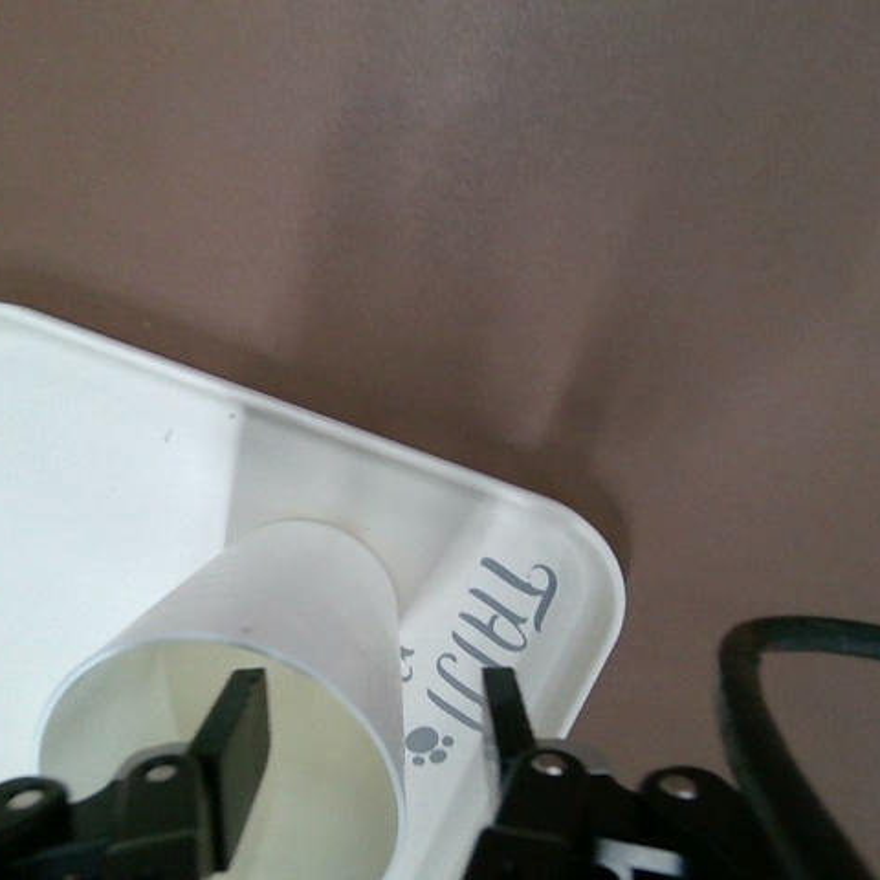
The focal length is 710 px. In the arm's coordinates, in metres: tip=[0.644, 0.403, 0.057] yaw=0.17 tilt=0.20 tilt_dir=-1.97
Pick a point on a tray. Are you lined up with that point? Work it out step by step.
Tray: pixel (66, 468)
Going straight down, the gripper lands at: (386, 643)
Offset right in the image: about -0.100 m
Offset up in the image: about 0.037 m
Image right, in the arm's axes = (cos(yaw), sin(yaw)) = (cos(0.17), sin(0.17)) = (0.986, 0.169)
Image up, in the arm's axes = (-sin(yaw), cos(yaw)) = (-0.169, 0.986)
Move = offset right * image right + offset up * image up = -0.100 * (0.986, 0.169) + 0.037 * (-0.169, 0.986) = (-0.105, 0.020) m
New position = tip + move = (0.644, 0.403) + (-0.105, 0.020) = (0.539, 0.423) m
Distance to move = sqrt((-0.105)^2 + 0.020^2) = 0.107 m
Lined up (within 0.02 m)? 0.107 >= 0.02, so no
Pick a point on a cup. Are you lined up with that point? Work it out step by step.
Cup: pixel (294, 604)
Going straight down, the gripper lands at: (386, 643)
Offset right in the image: about -0.015 m
Offset up in the image: about 0.027 m
Image right, in the arm's axes = (cos(yaw), sin(yaw)) = (cos(0.17), sin(0.17)) = (0.986, 0.169)
Image up, in the arm's axes = (-sin(yaw), cos(yaw)) = (-0.169, 0.986)
Move = offset right * image right + offset up * image up = -0.015 * (0.986, 0.169) + 0.027 * (-0.169, 0.986) = (-0.019, 0.024) m
New position = tip + move = (0.644, 0.403) + (-0.019, 0.024) = (0.625, 0.427) m
Distance to move = sqrt((-0.019)^2 + 0.024^2) = 0.031 m
Lined up (within 0.02 m)? 0.031 >= 0.02, so no
